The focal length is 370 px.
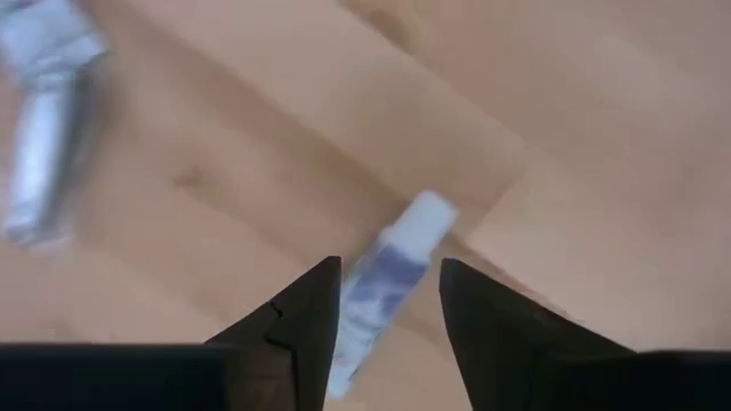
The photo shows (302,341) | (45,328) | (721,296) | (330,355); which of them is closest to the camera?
(302,341)

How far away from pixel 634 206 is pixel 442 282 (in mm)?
96

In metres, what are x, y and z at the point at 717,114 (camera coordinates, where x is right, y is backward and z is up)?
(0.129, -0.133, 0.034)

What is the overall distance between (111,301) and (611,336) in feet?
0.728

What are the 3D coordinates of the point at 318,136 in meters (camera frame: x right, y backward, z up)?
(-0.017, -0.142, 0.028)

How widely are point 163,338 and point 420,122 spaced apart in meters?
0.150

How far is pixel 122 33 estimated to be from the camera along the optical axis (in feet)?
0.444

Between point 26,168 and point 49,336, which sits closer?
point 26,168

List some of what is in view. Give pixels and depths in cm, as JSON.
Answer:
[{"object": "small white-capped toothpaste tube", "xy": [388, 274], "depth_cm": 13.4}]

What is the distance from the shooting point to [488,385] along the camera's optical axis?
7.4cm

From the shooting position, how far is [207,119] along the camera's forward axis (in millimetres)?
142

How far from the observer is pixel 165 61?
137mm

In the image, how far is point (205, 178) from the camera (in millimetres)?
149

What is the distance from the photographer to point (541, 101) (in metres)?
0.135

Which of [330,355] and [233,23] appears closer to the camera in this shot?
[330,355]

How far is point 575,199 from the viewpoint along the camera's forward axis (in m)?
0.144

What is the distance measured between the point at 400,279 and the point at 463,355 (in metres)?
0.049

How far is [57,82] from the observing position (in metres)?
0.130
